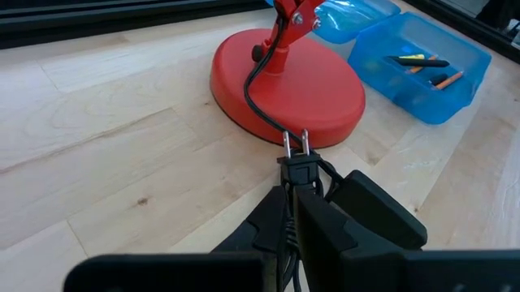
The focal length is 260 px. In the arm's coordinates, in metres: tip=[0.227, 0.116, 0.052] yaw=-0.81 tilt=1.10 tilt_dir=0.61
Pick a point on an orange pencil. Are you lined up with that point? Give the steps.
Orange pencil: pixel (456, 77)
Going straight down, the gripper lands at: (249, 248)
Offset right in the picture ≈ 0.284 m
Offset up in the picture ≈ 0.262 m
Picture right, in the arm's axes = (cos(yaw), sin(yaw)) = (cos(-0.81), sin(-0.81)) = (0.689, -0.724)
Picture up, in the arm's axes = (-sin(yaw), cos(yaw)) = (0.724, 0.689)
Move = offset right × picture right + offset up × picture up = 0.284 × (0.689, -0.724) + 0.262 × (0.724, 0.689) = (0.385, -0.025) m
Goal = tip + move = (0.227, 0.116) + (0.385, -0.025) = (0.612, 0.091) m
Length of the move = √(0.385² + (-0.025)²) = 0.386 m
Lined up (within 0.02 m)? 0.386 ≥ 0.02, so no
